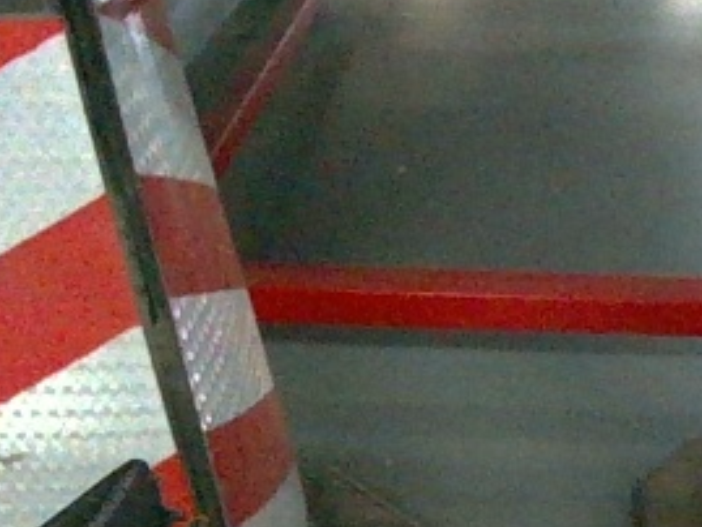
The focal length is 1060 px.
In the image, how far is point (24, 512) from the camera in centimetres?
52.2

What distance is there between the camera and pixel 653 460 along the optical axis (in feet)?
3.002

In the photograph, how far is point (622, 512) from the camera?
0.864 meters

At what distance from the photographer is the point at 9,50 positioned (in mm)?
444

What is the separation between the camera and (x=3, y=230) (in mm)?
473

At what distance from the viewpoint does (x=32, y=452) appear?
20.13 inches

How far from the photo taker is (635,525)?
85.0 cm

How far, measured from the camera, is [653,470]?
34.72 inches
